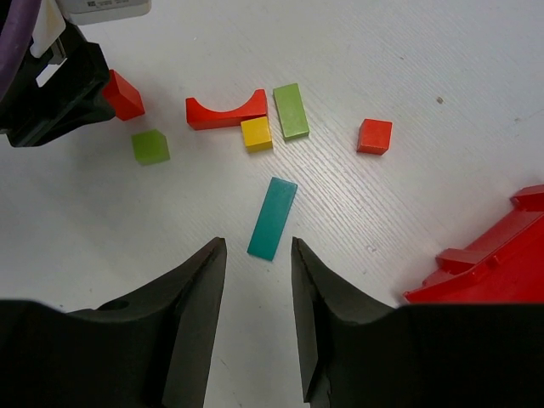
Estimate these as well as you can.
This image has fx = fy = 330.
> Which side of the gripper, from the camera's view, would an incorrect description put the orange-red cube @ (x=375, y=133) on, right or left?
Left.
> To keep a tool well away from the teal bar @ (x=267, y=233), on which side of the lime-green cube @ (x=150, y=144) should it wait, left or right in the image?
Left.
> In a mirror-image copy of the picture, is the orange-red cube @ (x=375, y=133) farther left than the yellow cube @ (x=256, y=129)?
Yes.
> If this photo were flipped left-to-right, would the yellow cube @ (x=256, y=129) appear to the left or right of the lime-green cube @ (x=150, y=144)?
Left.
> If objects in the photo were listed from top to bottom, which of the teal bar @ (x=267, y=233) or the lime-green cube @ (x=150, y=144) would come later?
The teal bar.
